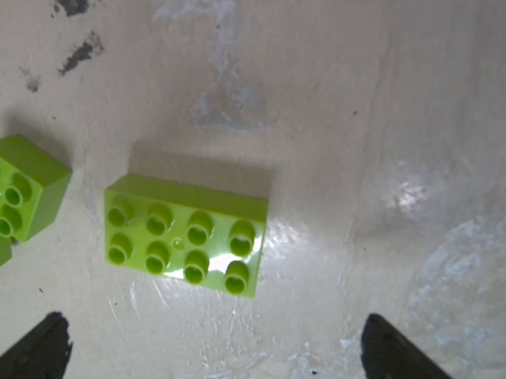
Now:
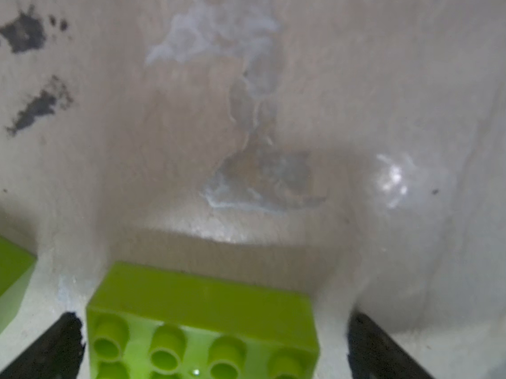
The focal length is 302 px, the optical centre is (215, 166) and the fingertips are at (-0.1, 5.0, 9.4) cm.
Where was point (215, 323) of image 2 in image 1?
[192, 203]
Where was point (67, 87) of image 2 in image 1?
[100, 39]
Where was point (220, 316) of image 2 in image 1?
[197, 202]
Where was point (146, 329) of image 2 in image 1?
[144, 208]
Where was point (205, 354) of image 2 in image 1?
[185, 227]
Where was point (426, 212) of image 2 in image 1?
[350, 130]
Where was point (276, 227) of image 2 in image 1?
[242, 143]
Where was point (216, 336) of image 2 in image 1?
[193, 212]
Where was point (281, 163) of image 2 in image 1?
[244, 92]
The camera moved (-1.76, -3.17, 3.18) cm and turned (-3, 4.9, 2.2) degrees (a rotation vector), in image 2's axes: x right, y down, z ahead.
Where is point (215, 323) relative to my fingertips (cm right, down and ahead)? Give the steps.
Same point in image 1: (192, 203)
Lens distortion: small
Without the rotation = (192, 203) rotated by (3, -4.9, -2.2) degrees = (167, 189)
Parallax in y = 189 - 323 = -134 px
Pixels from centre = 189 - 166 = 23 px
Depth = (focal length · move down - pixels from centre · move ahead) / parallax = (302 · (-3.17) - 23 · 3.18) / (-134) = (-957.34 - 73.14) / (-134) = -1030.48 / (-134) = 7.7 cm
Right of the camera ≈ 0.0 cm
Down from the camera ≈ 3.8 cm
From the fingertips = (right, down, depth) - fingertips = (0.0, 3.8, 7.7) - (-0.1, 5.0, 9.4) = (0.1, -1.2, -1.7) cm
Would closing now pinch that exact spot? no
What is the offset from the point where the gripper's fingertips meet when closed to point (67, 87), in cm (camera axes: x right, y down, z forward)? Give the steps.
Same point in image 1: (100, 39)
Lens distortion: small, but non-square pixels can throw off triangulation
Depth by eye ≈ 8.1 cm
Right of the camera = (x - centre x) · depth / focal length = (67 - 215) · 8.1 / 302 = -4.0 cm
Down from the camera = (y - centre y) · depth / focal length = (87 - 166) · 8.1 / 302 = -2.1 cm
From the fingertips = (right, down, depth) - fingertips = (-4.0, -2.1, 8.1) - (-0.1, 5.0, 9.4) = (-3.9, -7.1, -1.3) cm
Would closing now pinch that exact spot? no
